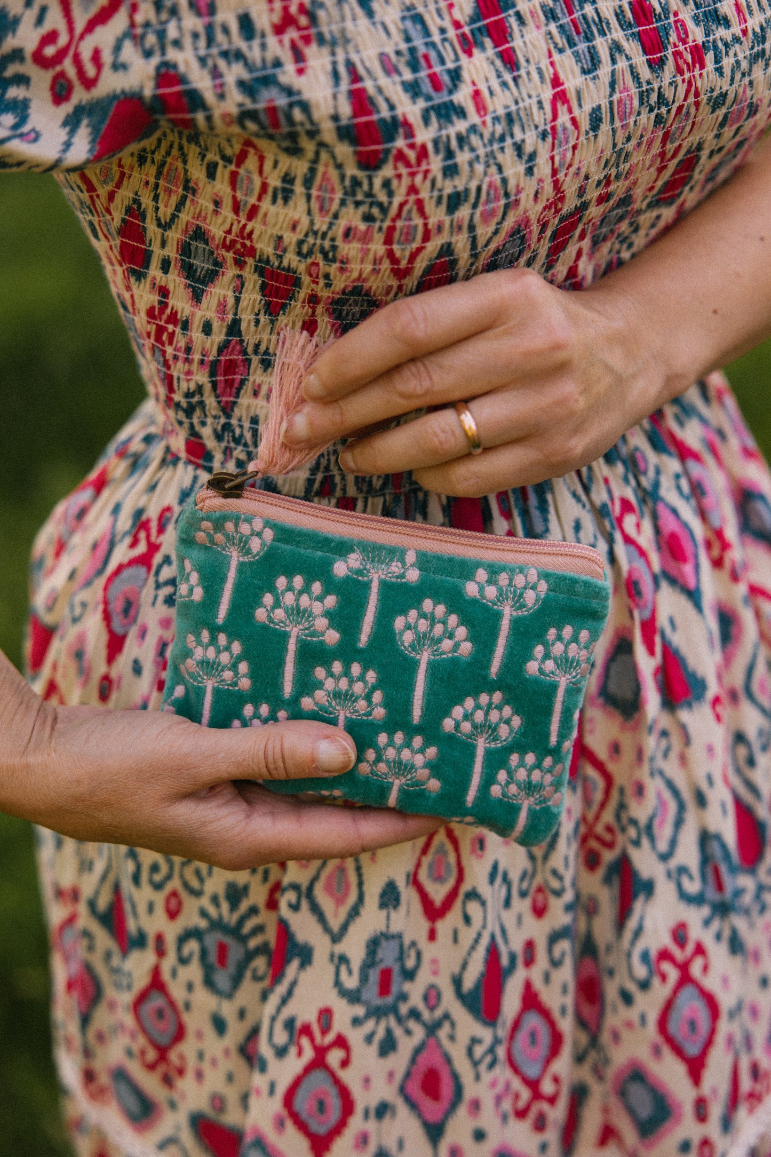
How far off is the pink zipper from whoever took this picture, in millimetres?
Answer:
432
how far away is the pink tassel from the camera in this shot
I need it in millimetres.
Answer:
422
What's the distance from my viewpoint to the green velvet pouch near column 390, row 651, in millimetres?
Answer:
434
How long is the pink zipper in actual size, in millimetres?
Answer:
135
